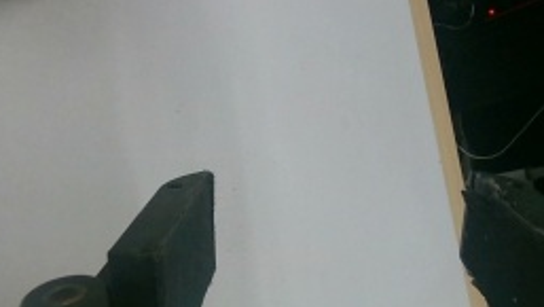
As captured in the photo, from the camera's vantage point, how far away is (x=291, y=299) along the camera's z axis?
0.787 feet

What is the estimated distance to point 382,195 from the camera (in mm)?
326

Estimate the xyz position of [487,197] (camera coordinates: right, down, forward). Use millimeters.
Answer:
(38, 8, 78)

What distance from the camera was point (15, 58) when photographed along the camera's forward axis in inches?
6.83

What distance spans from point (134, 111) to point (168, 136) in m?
0.018

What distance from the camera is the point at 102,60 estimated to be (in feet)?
0.648

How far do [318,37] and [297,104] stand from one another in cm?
6.2

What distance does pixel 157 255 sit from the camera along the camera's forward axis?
65mm

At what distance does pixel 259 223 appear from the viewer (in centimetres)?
23.7

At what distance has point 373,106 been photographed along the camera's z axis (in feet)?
1.138

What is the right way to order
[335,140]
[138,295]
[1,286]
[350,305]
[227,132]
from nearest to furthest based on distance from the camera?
1. [138,295]
2. [1,286]
3. [227,132]
4. [350,305]
5. [335,140]

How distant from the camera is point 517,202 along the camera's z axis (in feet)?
0.243

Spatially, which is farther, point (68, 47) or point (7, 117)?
point (68, 47)

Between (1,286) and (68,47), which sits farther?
(68,47)

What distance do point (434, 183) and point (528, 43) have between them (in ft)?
4.869

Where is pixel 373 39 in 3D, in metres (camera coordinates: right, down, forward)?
(0.082, -0.092, 0.371)

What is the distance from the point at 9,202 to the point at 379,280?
8.84 inches

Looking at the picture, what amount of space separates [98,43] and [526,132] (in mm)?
1721

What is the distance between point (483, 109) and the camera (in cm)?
170.3

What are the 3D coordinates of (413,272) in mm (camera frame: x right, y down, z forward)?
(106, 88, 333)

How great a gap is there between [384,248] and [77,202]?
0.209m

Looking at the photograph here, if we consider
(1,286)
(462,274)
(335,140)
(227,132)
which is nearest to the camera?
(1,286)

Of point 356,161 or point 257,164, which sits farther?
point 356,161
